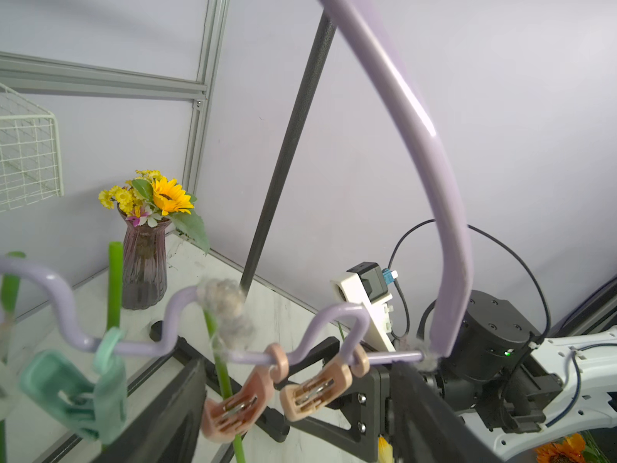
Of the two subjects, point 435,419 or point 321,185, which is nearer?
point 435,419

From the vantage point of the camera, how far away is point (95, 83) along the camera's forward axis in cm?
39.6

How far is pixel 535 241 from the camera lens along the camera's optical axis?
1.907 ft

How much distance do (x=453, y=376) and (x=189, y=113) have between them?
72.1cm

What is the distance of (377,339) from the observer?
0.755 ft

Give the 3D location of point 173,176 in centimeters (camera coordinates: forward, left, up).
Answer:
(69.7, 36.9, 14.0)

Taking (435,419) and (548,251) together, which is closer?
(435,419)

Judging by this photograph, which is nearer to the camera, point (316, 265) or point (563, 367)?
point (563, 367)

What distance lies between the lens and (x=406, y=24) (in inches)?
19.68

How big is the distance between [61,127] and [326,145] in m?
0.49

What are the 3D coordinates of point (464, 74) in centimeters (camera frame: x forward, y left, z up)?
(50.5, -29.8, 28.2)

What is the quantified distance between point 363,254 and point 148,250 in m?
0.50

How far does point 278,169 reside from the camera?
0.964ft

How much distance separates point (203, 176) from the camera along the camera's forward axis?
0.75 meters

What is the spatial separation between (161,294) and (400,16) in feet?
2.38

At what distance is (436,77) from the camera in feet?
1.70

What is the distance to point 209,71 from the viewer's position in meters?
0.61
